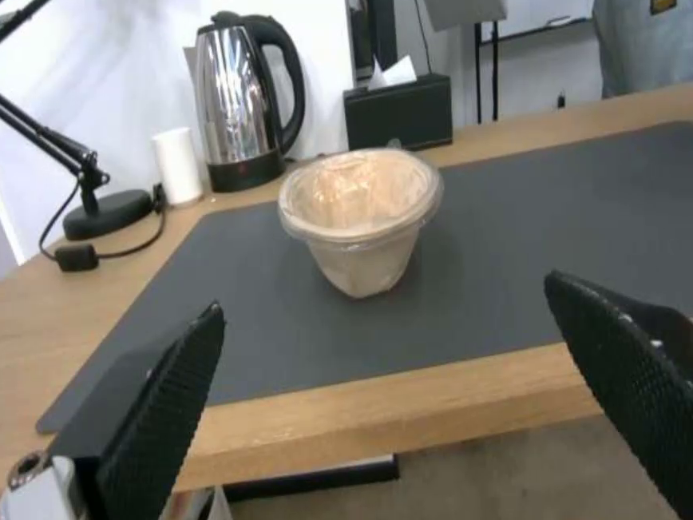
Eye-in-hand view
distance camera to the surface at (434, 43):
102.2 in.
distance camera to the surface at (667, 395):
3.0 in.
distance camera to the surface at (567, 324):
4.4 in.
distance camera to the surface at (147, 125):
33.0 in.
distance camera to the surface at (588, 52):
102.3 in.
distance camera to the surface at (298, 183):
16.1 in.
